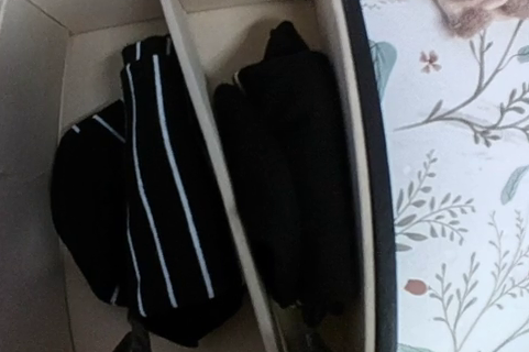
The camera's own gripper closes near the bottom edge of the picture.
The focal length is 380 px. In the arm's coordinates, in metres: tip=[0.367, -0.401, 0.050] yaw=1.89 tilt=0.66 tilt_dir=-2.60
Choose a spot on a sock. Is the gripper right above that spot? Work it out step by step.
Sock: pixel (261, 177)
Spot straight below the gripper: (239, 316)
Error right in the picture: about 0.011 m
Error up in the picture: about 0.047 m
Picture right, in the arm's axes = (cos(yaw), sin(yaw)) = (cos(1.89), sin(1.89)) = (-0.314, 0.949)
Picture up, in the arm's axes = (-sin(yaw), cos(yaw)) = (-0.949, -0.314)
Move = error right * picture right + error up * picture up = 0.011 * (-0.314, 0.949) + 0.047 * (-0.949, -0.314) = (-0.048, -0.004) m
Goal = tip + move = (0.367, -0.401) + (-0.048, -0.004) = (0.319, -0.405) m
Length of the move = sqrt((-0.048)^2 + (-0.004)^2) = 0.048 m
Lined up (within 0.02 m)? 0.048 >= 0.02, so no
